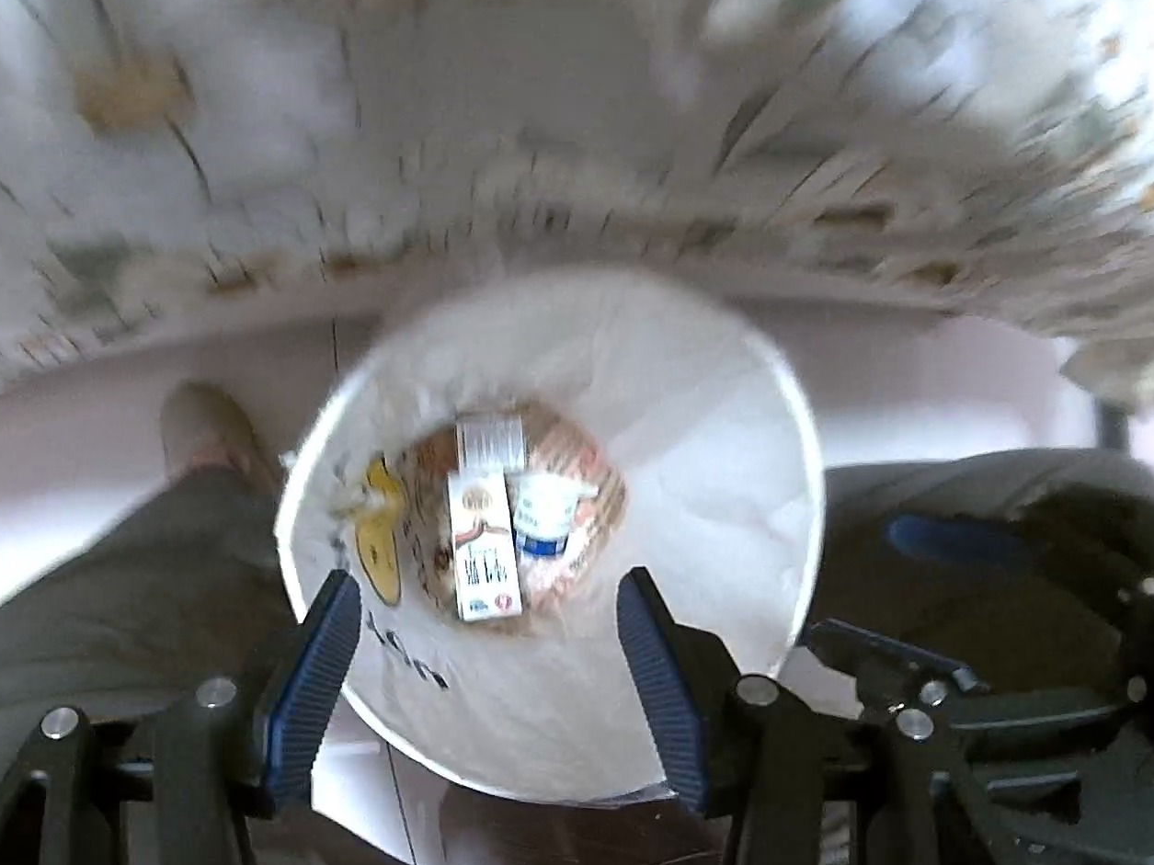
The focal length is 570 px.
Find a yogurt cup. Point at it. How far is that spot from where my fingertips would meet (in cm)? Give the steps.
Where the fingertips would meet: at (494, 592), depth ≈ 13.1 cm
Yogurt cup: at (546, 513), depth ≈ 47.5 cm
Forward = object depth - fingertip depth = 47.5 - 13.1 = 34.4 cm
Right of the fingertips ≈ 4.3 cm
Down from the fingertips ≈ 2.3 cm
Straight-line distance = √(forward² + right² + down²) = √(34.4² + 4.3² + 2.3²) = 34.7 cm
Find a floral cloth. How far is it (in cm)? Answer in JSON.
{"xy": [211, 108], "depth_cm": 7.8}
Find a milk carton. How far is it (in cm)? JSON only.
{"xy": [482, 545], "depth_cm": 44.7}
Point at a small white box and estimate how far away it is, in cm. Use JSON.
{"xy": [489, 438], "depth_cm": 45.7}
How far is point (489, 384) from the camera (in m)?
0.374
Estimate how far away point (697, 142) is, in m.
0.120
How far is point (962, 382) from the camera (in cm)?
61.0
